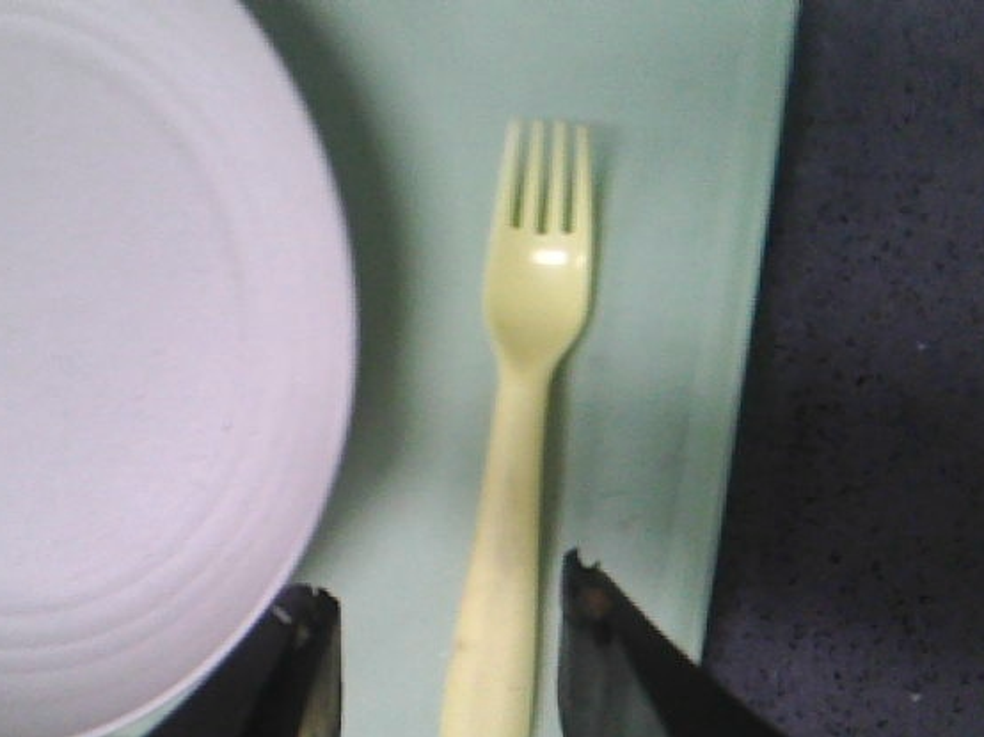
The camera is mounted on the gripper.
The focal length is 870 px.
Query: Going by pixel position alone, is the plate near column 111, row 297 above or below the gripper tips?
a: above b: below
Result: a
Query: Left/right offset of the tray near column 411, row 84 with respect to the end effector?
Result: Left: 0.8 cm.
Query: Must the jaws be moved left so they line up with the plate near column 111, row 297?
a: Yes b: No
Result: a
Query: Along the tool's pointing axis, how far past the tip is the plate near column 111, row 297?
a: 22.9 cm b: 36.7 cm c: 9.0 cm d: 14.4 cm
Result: d
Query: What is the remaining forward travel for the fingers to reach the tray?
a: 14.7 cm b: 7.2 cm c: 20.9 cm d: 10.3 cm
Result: a
